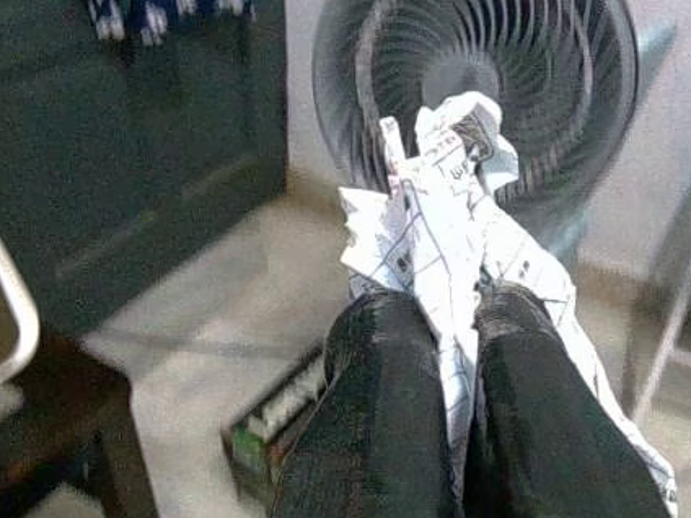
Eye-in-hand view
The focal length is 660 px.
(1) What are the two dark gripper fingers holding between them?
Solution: A crumpled piece of white printed paper is held between the dark gripper fingers.
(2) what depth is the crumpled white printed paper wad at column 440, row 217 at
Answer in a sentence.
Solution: The image puts the crumpled white printed paper wad at column 440, row 217 at a depth of 0.086m.
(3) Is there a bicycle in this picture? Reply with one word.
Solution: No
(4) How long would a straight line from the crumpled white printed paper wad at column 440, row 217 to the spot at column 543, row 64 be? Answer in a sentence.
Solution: A string stretched from the crumpled white printed paper wad at column 440, row 217 to the spot at column 543, row 64 would measure 0.465m.
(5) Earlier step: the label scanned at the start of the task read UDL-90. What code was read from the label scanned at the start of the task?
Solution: UDL-90
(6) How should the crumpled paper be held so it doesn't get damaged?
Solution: Gently, to avoid tearing it.
